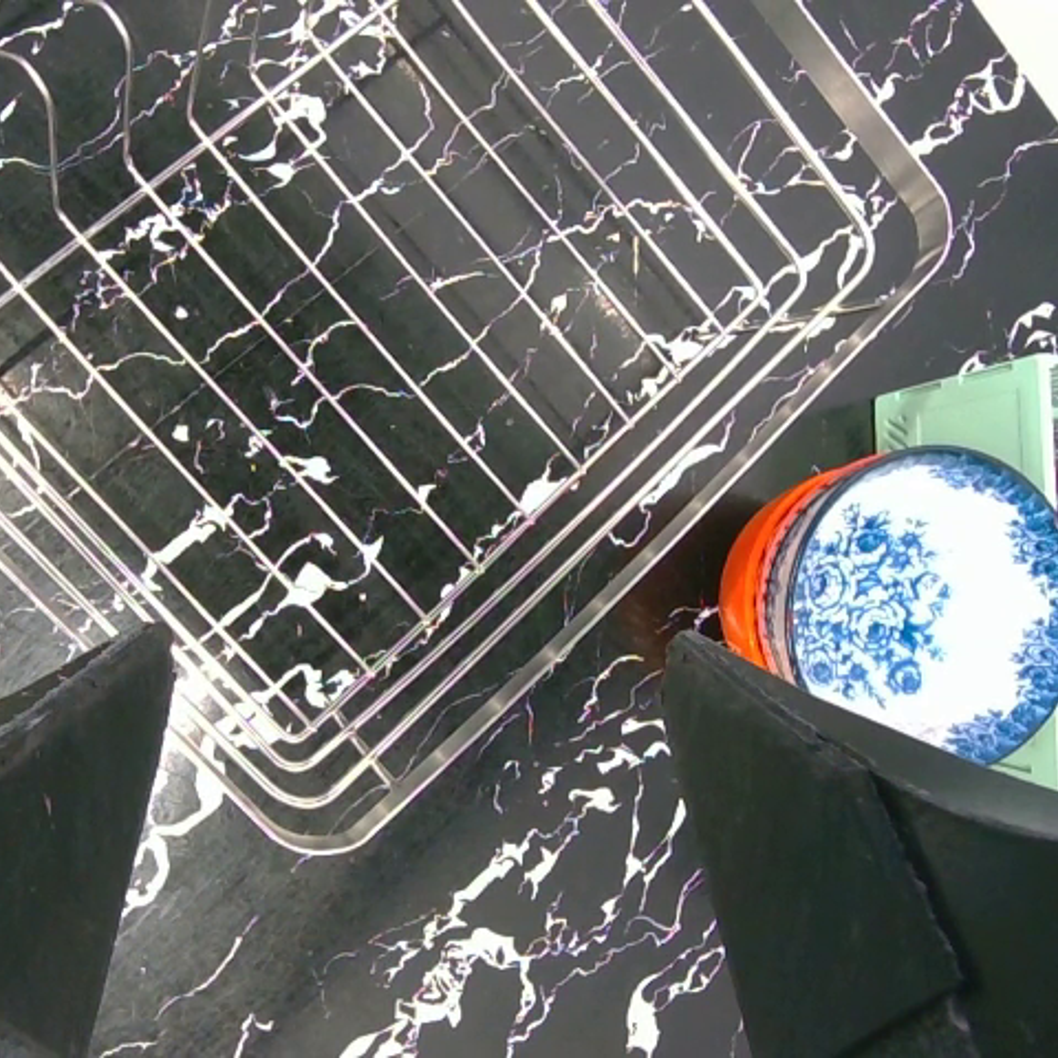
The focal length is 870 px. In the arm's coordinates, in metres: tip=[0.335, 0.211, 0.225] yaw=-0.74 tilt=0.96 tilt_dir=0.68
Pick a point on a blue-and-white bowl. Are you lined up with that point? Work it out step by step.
Blue-and-white bowl: at (929, 591)
Where the gripper would land if it went straight down: (306, 625)
Gap right in the picture ≈ 0.249 m
Gap up in the picture ≈ 0.012 m
Picture right, in the arm's axes = (cos(yaw), sin(yaw)) = (cos(-0.74), sin(-0.74)) = (0.738, -0.674)
Picture up, in the arm's axes = (-sin(yaw), cos(yaw)) = (0.674, 0.738)
Move = gap right × picture right + gap up × picture up = 0.249 × (0.738, -0.674) + 0.012 × (0.674, 0.738) = (0.192, -0.159) m
New position = tip + move = (0.335, 0.211) + (0.192, -0.159) = (0.527, 0.052) m
Distance to move = √(0.192² + (-0.159)²) = 0.249 m
Lined up (within 0.02 m)? 0.249 ≥ 0.02, so no
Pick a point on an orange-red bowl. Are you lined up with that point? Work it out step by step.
Orange-red bowl: at (754, 587)
Where the gripper would land if it went straight down: (306, 625)
Gap right in the picture ≈ 0.168 m
Gap up in the picture ≈ 0.014 m
Picture right, in the arm's axes = (cos(yaw), sin(yaw)) = (cos(-0.74), sin(-0.74)) = (0.738, -0.674)
Picture up, in the arm's axes = (-sin(yaw), cos(yaw)) = (0.674, 0.738)
Move = gap right × picture right + gap up × picture up = 0.168 × (0.738, -0.674) + 0.014 × (0.674, 0.738) = (0.133, -0.103) m
New position = tip + move = (0.335, 0.211) + (0.133, -0.103) = (0.468, 0.108) m
Distance to move = √(0.133² + (-0.103)²) = 0.168 m
Lined up (within 0.02 m)? 0.168 ≥ 0.02, so no
